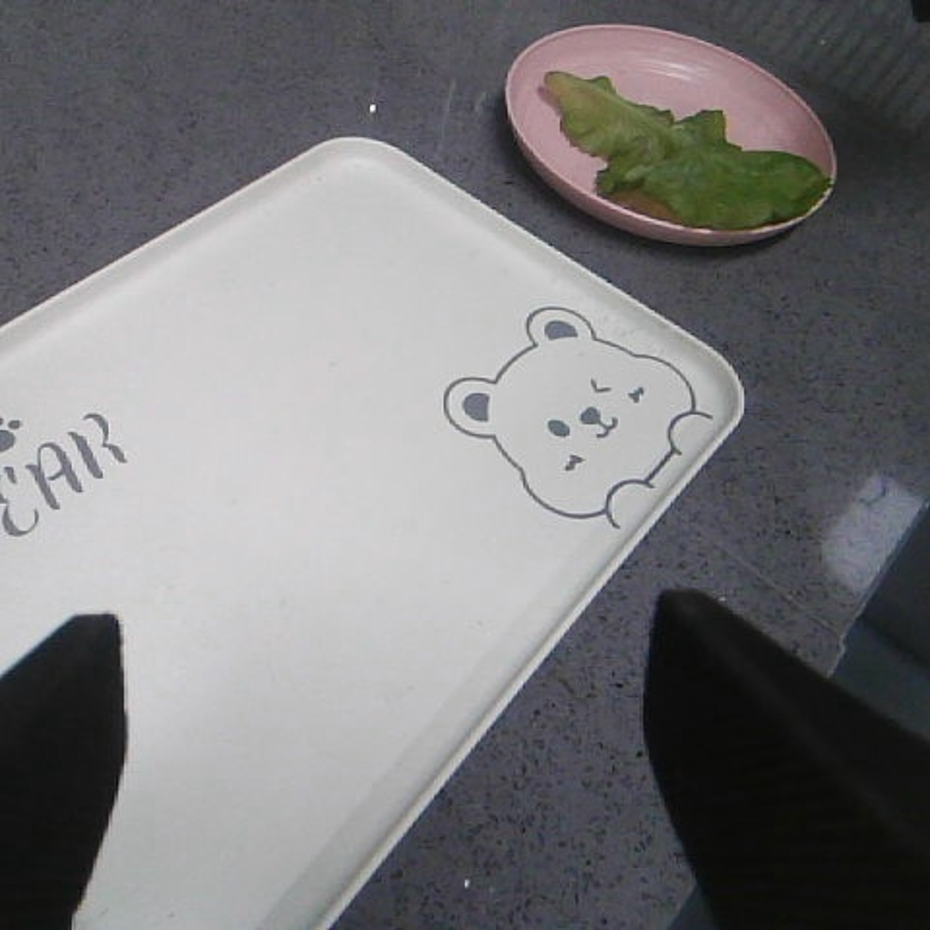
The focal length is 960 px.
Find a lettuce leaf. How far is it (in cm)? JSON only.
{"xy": [681, 165], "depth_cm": 54.1}
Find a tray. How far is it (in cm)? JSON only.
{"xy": [289, 436], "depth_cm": 41.9}
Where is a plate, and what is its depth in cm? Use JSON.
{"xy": [677, 72], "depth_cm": 62.9}
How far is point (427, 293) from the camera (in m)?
0.484
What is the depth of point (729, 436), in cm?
45.7
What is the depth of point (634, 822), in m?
0.343
